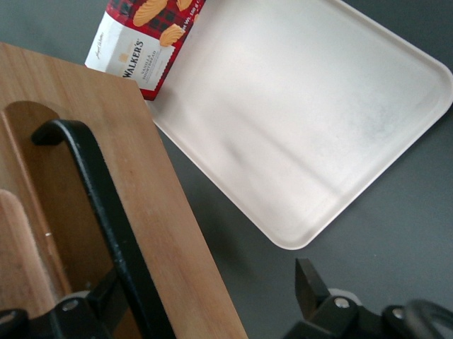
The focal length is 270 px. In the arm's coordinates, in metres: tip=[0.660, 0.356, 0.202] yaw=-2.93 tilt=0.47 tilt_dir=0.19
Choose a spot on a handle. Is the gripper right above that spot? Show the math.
Handle: pixel (107, 205)
Spot straight below the gripper: (212, 263)
Offset right in the image ≈ -0.027 m
Offset up in the image ≈ 0.042 m
Image right, in the arm's axes = (cos(yaw), sin(yaw)) = (cos(-2.93), sin(-2.93)) = (-0.978, -0.210)
Image up, in the arm's axes = (-sin(yaw), cos(yaw)) = (0.210, -0.978)
Move = offset right × image right + offset up × image up = -0.027 × (-0.978, -0.210) + 0.042 × (0.210, -0.978) = (0.035, -0.035) m
New position = tip + move = (0.660, 0.356) + (0.035, -0.035) = (0.695, 0.321) m
Distance to move = √(0.035² + (-0.035)²) = 0.049 m
Lined up (within 0.02 m)? 0.049 ≥ 0.02, so no
